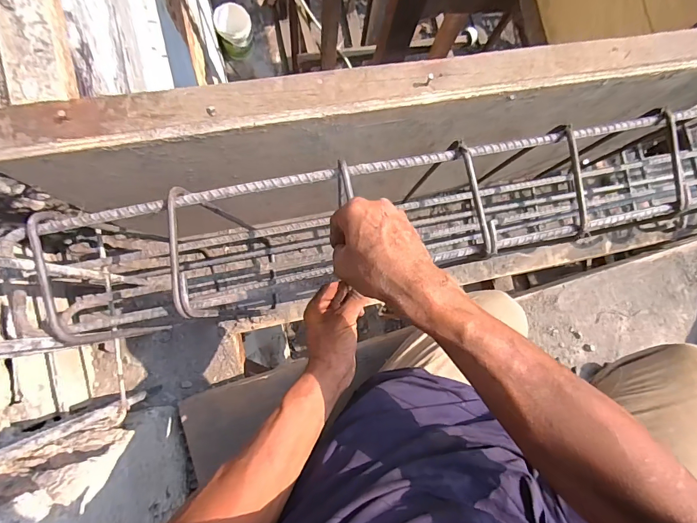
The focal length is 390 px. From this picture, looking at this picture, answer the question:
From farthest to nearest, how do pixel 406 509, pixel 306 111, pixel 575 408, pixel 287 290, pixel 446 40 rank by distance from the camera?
pixel 446 40
pixel 287 290
pixel 306 111
pixel 406 509
pixel 575 408

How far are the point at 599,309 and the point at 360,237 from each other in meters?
0.64

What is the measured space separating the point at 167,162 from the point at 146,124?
2.35 inches

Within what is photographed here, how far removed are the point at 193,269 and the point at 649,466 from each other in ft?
2.36

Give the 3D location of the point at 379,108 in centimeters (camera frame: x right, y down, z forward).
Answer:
(3.5, -16.4, 42.9)

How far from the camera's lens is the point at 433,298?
0.30 metres

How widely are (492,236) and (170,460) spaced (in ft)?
1.96

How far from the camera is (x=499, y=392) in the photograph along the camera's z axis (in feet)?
0.93

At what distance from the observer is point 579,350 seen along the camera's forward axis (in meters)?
0.72

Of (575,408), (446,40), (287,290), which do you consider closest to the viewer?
(575,408)

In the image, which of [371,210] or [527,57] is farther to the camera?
[527,57]

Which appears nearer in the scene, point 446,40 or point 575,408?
point 575,408

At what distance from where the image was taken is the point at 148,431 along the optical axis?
1.929 feet

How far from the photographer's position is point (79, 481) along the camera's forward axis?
0.42 metres

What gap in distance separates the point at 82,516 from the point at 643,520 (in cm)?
50.9

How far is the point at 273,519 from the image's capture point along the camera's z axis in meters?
0.35

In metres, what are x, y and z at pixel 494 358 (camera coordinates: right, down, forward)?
(0.111, 0.074, 0.284)

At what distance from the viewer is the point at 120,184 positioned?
0.49 metres

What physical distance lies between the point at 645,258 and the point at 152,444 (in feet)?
3.16

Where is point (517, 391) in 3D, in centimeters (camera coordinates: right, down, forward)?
(12.6, 9.7, 27.5)

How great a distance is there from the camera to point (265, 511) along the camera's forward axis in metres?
0.34

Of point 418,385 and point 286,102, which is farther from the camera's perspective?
point 418,385

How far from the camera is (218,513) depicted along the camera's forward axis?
1.072ft
